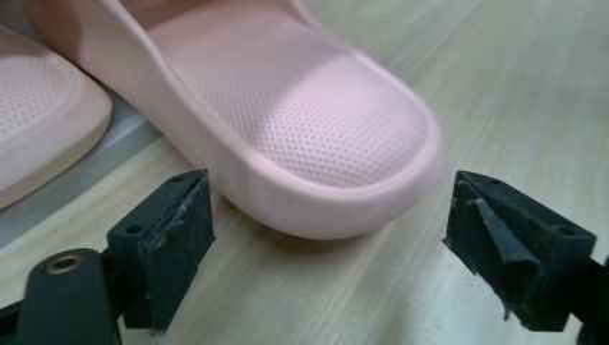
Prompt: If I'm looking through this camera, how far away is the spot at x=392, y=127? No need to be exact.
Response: 12 cm.

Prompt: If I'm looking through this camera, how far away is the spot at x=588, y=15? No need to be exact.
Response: 28 cm.

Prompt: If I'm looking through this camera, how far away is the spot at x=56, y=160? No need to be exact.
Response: 12 cm.

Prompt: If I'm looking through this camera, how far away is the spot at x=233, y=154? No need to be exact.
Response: 11 cm.

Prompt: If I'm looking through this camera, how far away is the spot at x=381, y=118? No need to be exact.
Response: 12 cm.

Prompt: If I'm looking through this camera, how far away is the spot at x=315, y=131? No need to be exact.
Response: 11 cm.

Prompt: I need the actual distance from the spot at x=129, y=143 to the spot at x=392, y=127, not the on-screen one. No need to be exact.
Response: 12 cm.

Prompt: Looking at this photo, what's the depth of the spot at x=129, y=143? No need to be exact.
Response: 15 cm.

